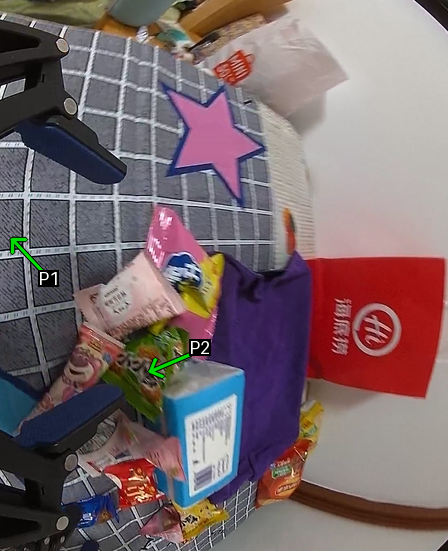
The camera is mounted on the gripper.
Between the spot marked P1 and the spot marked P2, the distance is 14.1 cm.
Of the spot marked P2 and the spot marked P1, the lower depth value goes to the spot marked P1.
